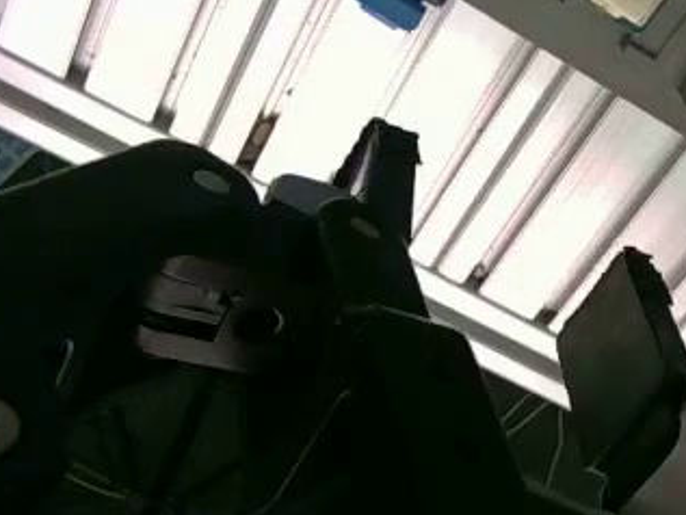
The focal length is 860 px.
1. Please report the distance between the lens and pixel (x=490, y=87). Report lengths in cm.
36.3
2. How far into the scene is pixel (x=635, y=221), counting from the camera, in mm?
382
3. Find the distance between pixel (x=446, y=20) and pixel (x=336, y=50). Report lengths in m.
0.048
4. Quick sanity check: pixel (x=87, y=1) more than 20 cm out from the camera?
yes
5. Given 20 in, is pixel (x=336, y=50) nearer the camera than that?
yes
